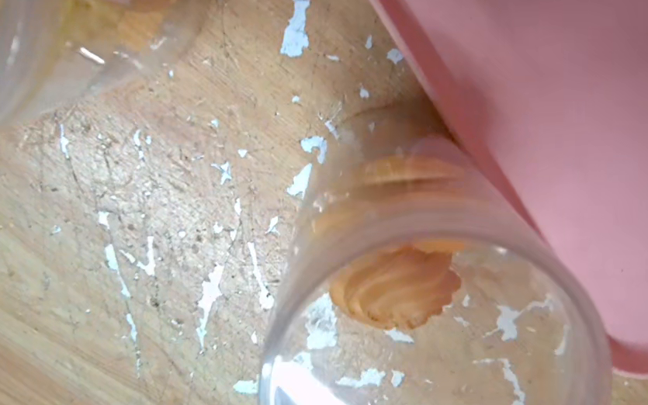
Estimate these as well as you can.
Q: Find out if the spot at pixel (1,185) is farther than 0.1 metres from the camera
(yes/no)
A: yes
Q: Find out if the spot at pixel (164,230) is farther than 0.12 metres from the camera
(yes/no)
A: yes
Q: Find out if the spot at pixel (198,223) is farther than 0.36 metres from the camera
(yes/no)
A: no
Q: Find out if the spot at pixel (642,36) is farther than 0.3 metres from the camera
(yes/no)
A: no
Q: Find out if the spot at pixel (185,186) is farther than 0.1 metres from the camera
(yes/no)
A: yes
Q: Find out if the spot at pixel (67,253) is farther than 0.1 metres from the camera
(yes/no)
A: yes
